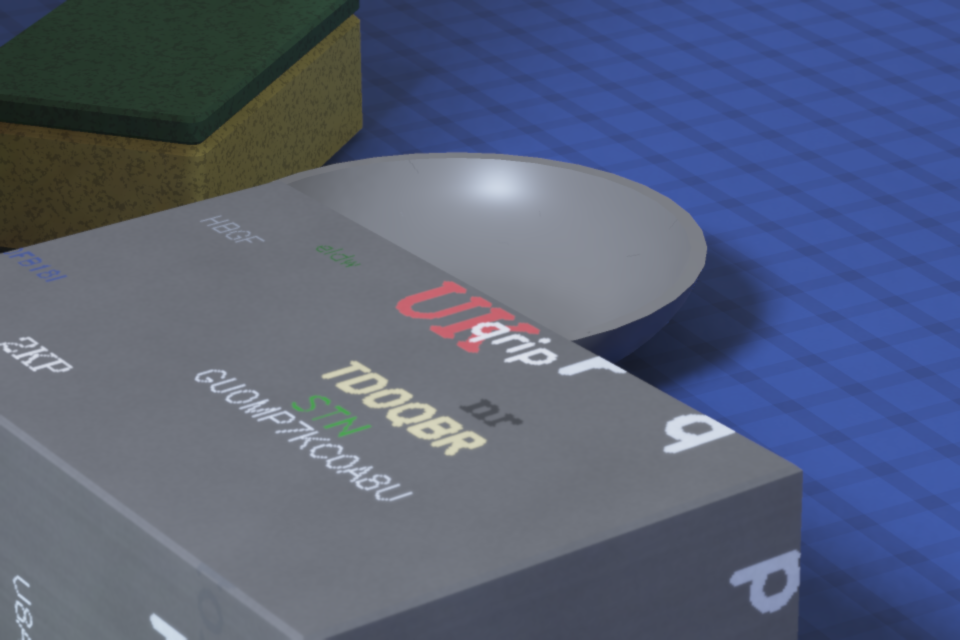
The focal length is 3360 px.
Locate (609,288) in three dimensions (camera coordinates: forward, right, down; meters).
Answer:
(0.641, 0.025, -0.006)

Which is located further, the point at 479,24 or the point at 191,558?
the point at 479,24

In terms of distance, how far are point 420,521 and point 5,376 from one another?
74mm

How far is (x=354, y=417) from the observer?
1.504 ft

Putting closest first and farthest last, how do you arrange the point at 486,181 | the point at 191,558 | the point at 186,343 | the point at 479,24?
1. the point at 191,558
2. the point at 186,343
3. the point at 486,181
4. the point at 479,24

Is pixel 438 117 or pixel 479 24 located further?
pixel 479 24

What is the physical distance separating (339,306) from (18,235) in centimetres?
19.6

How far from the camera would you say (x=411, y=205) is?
26.10 inches

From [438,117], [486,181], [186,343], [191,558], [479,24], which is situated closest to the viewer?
[191,558]

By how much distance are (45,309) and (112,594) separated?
6.4 cm

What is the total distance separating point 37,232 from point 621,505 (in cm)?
26.4

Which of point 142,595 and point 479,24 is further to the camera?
point 479,24

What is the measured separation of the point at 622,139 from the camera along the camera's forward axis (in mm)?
733

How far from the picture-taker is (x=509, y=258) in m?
0.66

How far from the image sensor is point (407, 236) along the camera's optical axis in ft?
2.17

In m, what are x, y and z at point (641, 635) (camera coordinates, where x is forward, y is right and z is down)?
(0.437, 0.021, 0.041)

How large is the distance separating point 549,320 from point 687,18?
7.44 inches

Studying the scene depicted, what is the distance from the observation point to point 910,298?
25.73 inches

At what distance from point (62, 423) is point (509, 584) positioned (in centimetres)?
7.4

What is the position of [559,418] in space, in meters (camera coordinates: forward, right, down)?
(0.457, 0.011, 0.013)

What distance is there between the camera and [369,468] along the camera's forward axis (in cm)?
44.4

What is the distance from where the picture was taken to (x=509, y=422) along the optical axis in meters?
0.46

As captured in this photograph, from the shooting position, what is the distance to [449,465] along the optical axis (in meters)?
0.45
